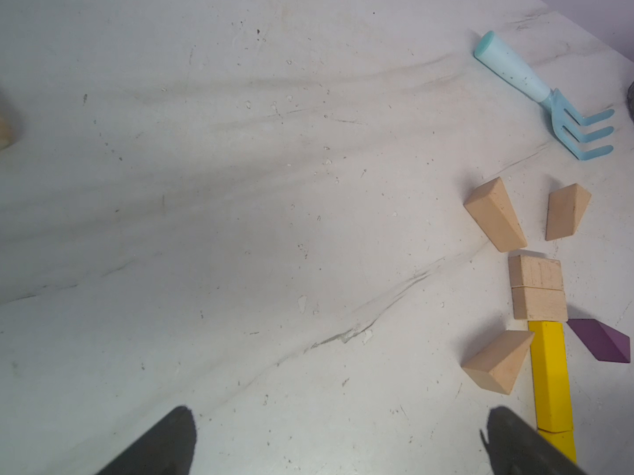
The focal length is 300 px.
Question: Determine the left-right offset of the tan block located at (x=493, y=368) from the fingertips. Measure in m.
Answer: Approximately 0.118 metres right.

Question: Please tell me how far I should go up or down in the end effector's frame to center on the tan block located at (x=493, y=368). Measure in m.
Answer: Shift 0.093 metres down.

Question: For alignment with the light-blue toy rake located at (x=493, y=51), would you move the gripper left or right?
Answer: Confirmed: right.

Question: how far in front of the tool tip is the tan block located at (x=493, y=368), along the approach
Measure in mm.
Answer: The tan block located at (x=493, y=368): 110 millimetres.

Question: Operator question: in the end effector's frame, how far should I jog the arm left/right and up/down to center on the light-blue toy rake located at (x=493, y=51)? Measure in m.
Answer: Move 0.162 metres right and 0.128 metres up.

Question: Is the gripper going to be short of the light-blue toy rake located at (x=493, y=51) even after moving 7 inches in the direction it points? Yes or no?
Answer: Yes

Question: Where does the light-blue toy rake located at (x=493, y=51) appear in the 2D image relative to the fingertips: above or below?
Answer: In the 2D image, the light-blue toy rake located at (x=493, y=51) is above the fingertips.

